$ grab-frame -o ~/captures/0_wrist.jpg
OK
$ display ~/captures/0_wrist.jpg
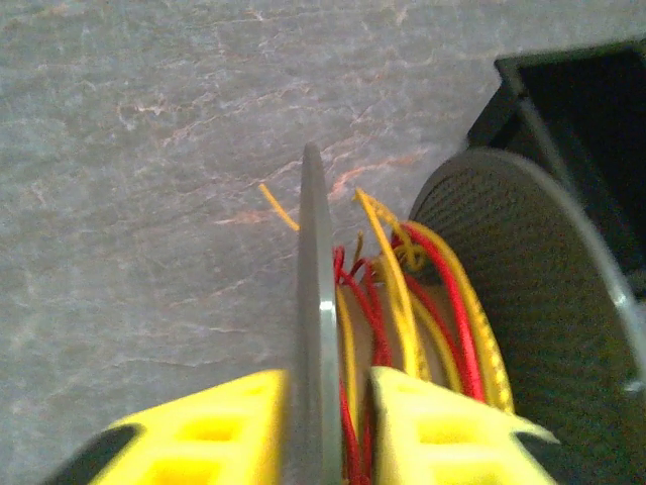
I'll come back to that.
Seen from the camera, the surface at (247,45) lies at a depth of 359 millimetres.
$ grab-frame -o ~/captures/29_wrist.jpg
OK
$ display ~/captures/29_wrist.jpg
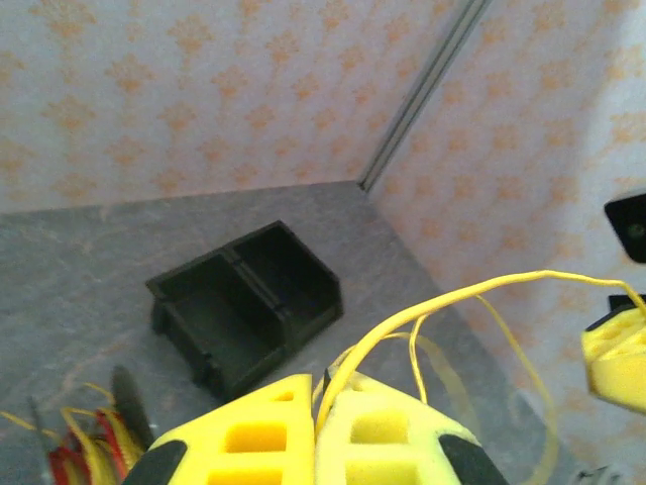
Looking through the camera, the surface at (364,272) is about 764 millimetres away.
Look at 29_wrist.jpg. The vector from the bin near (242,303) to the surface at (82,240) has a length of 255 millimetres.
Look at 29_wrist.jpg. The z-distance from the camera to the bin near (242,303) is 572 millimetres.
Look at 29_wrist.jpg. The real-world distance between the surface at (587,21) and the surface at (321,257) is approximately 561 millimetres.
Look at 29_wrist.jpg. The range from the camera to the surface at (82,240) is 579 millimetres.
